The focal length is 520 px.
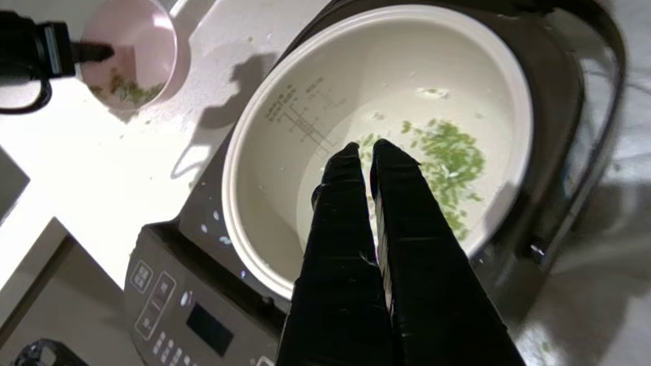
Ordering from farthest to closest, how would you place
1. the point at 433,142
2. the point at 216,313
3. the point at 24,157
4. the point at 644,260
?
the point at 24,157 > the point at 433,142 > the point at 644,260 > the point at 216,313

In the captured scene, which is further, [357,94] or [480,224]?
[357,94]

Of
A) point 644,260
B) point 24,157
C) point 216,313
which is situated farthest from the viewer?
point 24,157

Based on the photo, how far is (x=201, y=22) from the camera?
83.2cm

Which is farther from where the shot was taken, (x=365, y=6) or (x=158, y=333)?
(x=365, y=6)

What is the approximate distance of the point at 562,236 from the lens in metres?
0.321

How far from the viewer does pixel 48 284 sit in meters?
0.867

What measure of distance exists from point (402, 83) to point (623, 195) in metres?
0.205

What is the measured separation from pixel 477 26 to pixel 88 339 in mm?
915

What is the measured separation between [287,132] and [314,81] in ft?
0.174

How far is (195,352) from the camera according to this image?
0.341 m

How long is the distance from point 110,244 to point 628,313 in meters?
0.620

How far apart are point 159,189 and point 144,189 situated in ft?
0.097

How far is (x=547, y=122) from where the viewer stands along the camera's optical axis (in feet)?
1.055

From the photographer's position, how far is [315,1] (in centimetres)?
72.8

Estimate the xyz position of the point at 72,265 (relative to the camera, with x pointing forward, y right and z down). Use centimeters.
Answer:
(88.8, -43.1, 14.2)

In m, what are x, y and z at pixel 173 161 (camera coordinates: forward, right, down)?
(0.726, -0.212, -0.030)

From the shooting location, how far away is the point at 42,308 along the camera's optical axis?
2.872 ft

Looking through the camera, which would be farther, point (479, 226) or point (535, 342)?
point (535, 342)

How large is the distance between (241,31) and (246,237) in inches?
18.10

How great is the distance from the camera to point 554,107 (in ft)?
1.065

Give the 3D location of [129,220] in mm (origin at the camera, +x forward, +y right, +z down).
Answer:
(715, -269, 52)

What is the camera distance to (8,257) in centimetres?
80.9
